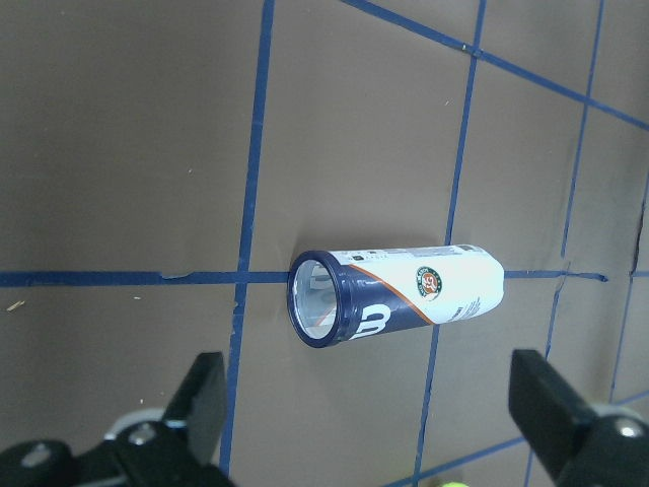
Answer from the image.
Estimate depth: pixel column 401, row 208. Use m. Around 0.471 m
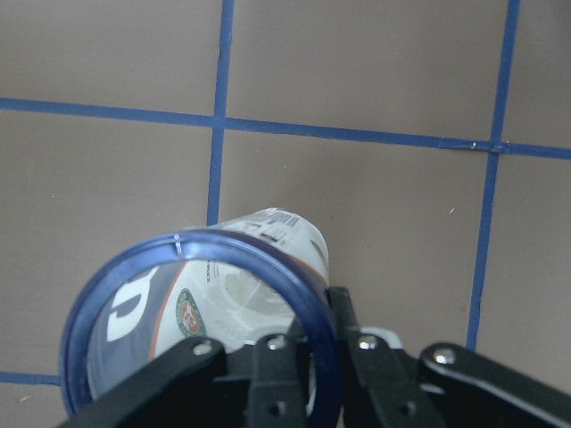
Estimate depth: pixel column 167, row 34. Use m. Around 0.352 m
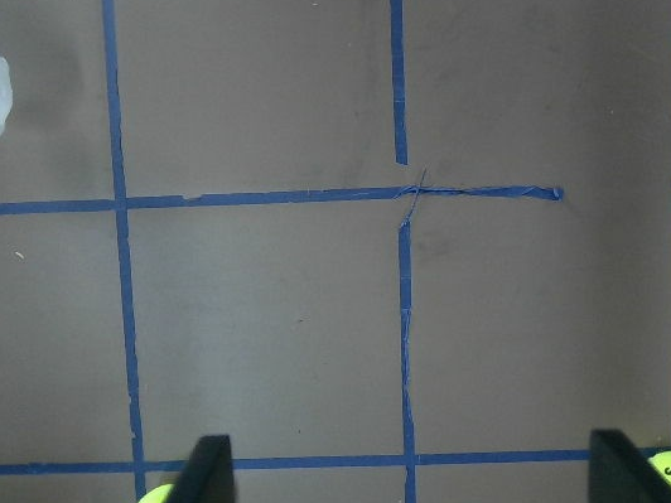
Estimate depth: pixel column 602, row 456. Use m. Around 0.136 m
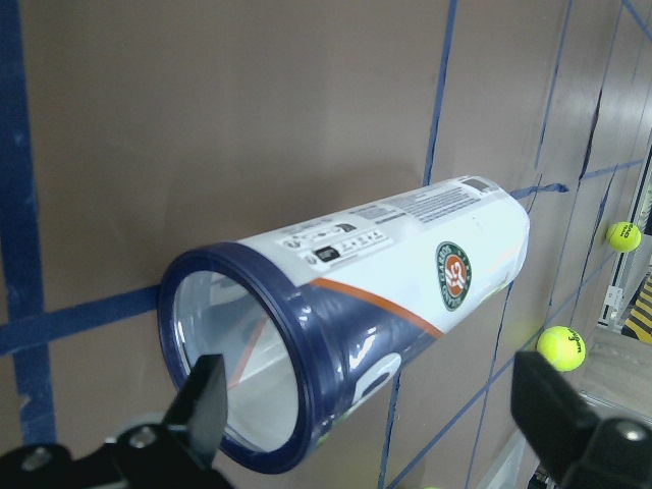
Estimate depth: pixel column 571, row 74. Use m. Around 0.519 m
